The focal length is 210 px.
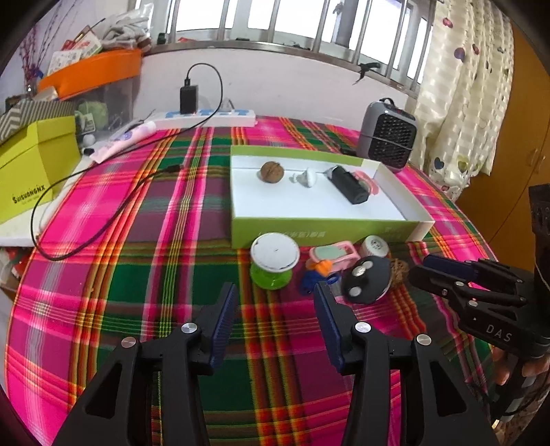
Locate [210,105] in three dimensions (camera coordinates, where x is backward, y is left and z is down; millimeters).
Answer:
(-505, 182, -366)

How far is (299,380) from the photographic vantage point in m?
0.111

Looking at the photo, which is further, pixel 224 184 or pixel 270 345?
pixel 224 184

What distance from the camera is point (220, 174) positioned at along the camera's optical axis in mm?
259

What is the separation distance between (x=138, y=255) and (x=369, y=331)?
7.07 inches

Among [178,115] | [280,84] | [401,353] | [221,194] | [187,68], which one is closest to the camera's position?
[401,353]

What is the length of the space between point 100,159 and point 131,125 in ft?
0.669

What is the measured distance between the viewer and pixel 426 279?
0.133 m

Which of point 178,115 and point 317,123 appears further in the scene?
point 317,123

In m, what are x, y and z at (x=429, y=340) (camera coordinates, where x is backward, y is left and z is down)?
(-0.060, -0.062, 0.043)

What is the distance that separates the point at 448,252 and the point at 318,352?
9.68 inches

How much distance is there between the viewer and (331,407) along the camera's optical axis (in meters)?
0.098

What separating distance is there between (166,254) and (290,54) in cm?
60.1

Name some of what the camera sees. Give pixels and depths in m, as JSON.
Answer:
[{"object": "green-based cup", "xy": [274, 262], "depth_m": 0.140}]

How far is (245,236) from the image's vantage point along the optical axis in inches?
6.69

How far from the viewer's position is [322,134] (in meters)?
0.468

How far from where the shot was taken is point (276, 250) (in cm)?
14.6

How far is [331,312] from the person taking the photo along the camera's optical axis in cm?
8.9
